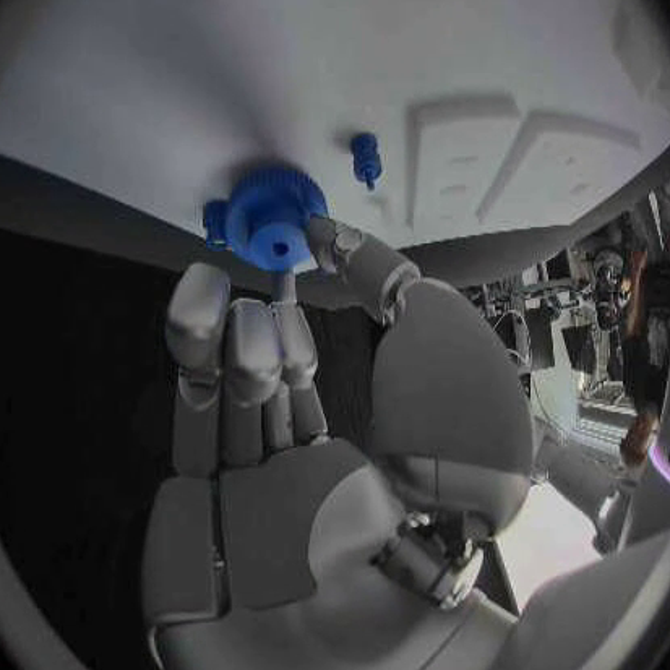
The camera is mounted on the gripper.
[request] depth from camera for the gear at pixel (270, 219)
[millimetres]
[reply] 102
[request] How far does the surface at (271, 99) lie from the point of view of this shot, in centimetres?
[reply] 6.4
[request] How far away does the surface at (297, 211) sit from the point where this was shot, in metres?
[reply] 0.107
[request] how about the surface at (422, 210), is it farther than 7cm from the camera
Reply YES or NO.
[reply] YES
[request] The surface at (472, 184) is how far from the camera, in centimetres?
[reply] 11.5
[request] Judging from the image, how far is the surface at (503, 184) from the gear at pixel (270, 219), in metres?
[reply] 0.152
